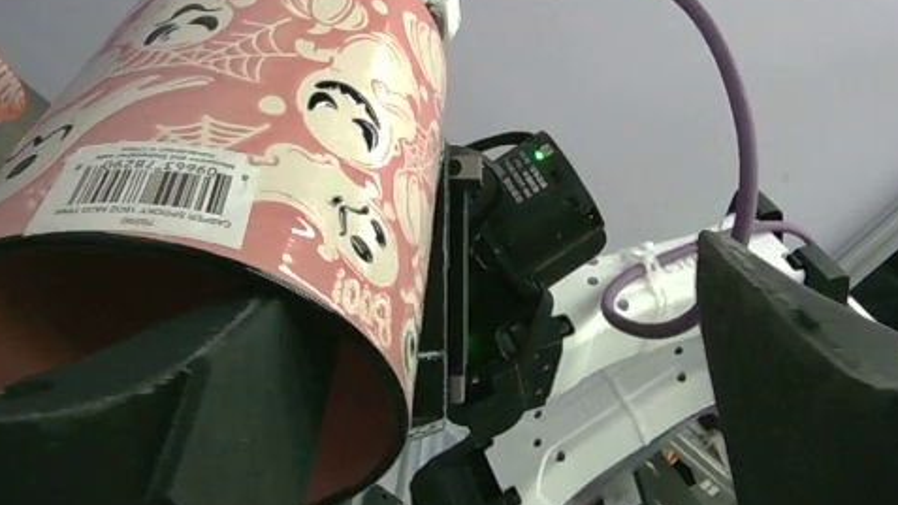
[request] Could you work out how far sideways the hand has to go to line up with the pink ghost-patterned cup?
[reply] 4.4 cm to the left to line up with the pink ghost-patterned cup.
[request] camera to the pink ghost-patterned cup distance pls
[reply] 12.0 cm from the camera.
